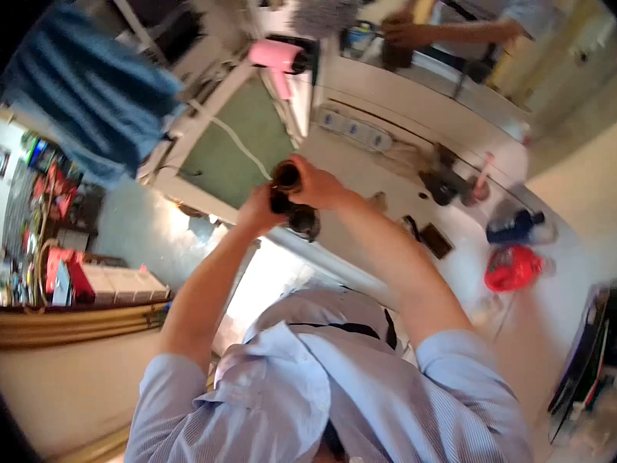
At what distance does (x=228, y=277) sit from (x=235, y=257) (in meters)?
0.04

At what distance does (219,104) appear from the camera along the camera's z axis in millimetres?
502

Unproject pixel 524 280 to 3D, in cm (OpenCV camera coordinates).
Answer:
(50.5, 11.5, 37.5)

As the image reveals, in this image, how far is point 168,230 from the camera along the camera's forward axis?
1557 mm

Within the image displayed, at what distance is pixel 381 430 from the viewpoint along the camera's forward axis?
5.49 inches

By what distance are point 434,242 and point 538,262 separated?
15.28 inches

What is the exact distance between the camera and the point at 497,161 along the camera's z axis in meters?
0.46

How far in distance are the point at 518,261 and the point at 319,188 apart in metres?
0.50

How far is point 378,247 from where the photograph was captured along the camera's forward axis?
336 millimetres

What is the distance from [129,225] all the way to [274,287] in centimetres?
145.4

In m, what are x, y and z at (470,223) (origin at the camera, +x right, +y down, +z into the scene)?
(0.502, -0.028, 0.615)

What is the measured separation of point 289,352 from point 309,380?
1.75 inches

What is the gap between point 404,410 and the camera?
0.483 feet

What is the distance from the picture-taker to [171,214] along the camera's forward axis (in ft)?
5.10

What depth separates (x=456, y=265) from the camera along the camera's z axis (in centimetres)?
64.8

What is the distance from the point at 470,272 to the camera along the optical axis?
594 mm

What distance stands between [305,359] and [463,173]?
2.011 feet

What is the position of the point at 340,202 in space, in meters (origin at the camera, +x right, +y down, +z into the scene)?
(0.057, -0.051, 0.417)
